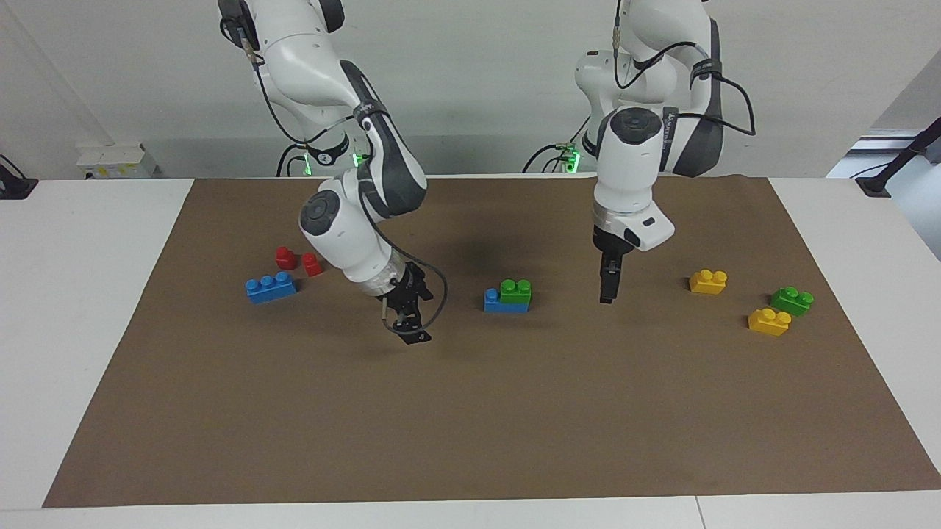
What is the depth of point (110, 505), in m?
0.77
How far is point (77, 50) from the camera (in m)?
1.53
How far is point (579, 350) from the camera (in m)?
0.95
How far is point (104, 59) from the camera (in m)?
1.56
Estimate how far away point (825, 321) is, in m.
1.01
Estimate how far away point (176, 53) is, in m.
1.56
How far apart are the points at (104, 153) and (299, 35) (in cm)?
170.1
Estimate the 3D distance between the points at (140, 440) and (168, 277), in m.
0.37
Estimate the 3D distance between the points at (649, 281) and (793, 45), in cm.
127.2
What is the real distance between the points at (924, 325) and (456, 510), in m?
1.11
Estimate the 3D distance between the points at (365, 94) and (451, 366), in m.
0.54
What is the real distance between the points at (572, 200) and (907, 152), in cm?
87.7
